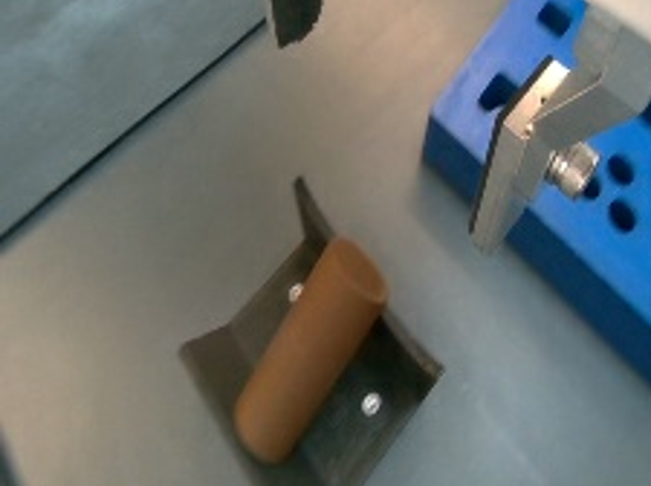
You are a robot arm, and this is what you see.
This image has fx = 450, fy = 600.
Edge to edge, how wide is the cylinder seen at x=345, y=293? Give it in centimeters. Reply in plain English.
3.8 centimetres wide.

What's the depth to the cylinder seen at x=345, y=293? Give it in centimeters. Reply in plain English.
23.1 centimetres or so.

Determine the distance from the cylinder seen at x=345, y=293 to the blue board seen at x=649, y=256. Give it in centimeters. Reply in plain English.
Around 20.0 centimetres, point to point.

